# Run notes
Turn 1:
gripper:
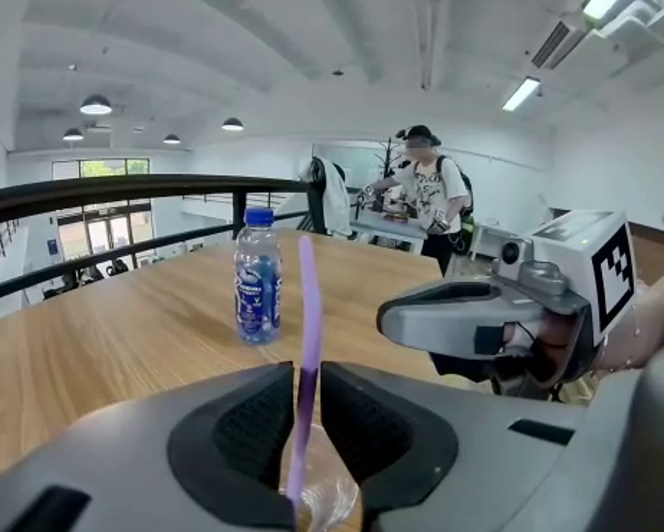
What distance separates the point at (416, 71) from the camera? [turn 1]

3.44 m

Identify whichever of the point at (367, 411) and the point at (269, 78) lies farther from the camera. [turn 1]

The point at (269, 78)

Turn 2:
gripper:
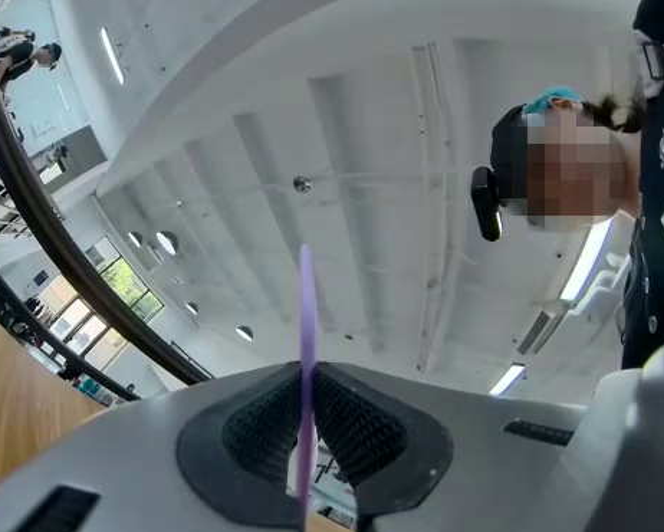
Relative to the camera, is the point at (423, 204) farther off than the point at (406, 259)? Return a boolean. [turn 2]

False

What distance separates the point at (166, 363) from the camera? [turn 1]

0.25 m

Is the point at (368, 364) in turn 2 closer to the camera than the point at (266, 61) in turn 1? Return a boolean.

False

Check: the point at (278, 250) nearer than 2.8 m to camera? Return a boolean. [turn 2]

False

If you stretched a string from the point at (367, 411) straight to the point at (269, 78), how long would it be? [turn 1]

6.37 m

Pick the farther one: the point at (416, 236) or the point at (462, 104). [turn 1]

The point at (462, 104)

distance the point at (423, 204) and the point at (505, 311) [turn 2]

2.20 m

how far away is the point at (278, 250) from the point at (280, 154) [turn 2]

2.07 m

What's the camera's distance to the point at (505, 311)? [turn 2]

2.97 m

